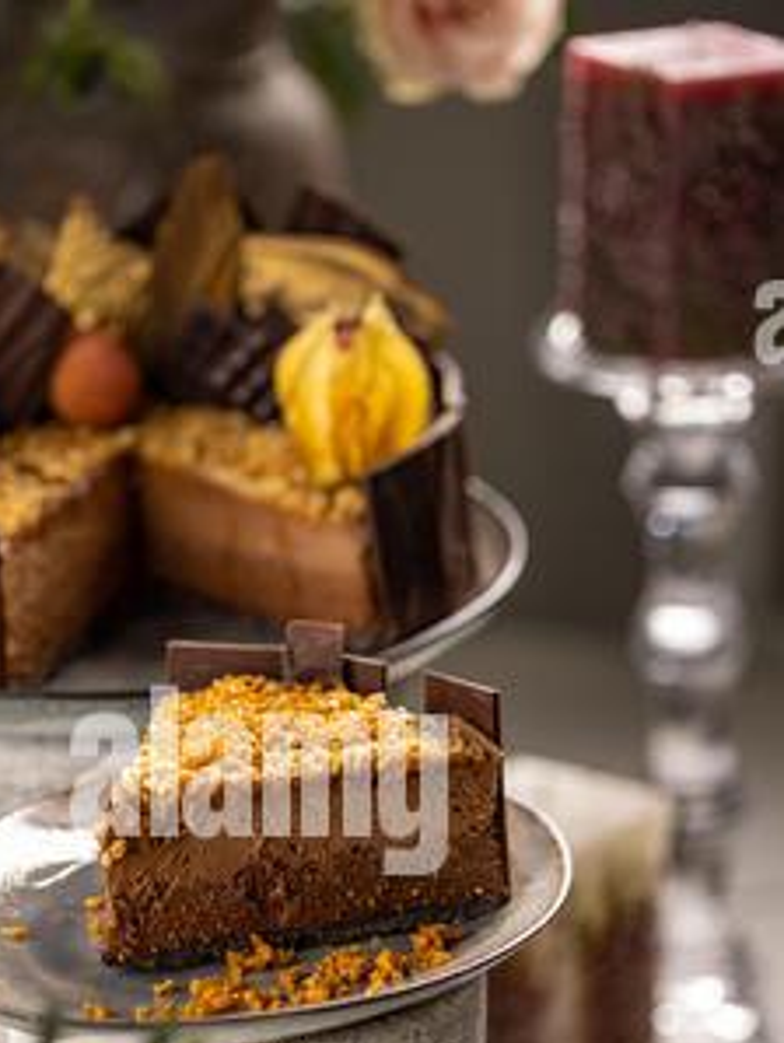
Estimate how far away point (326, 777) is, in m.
1.27
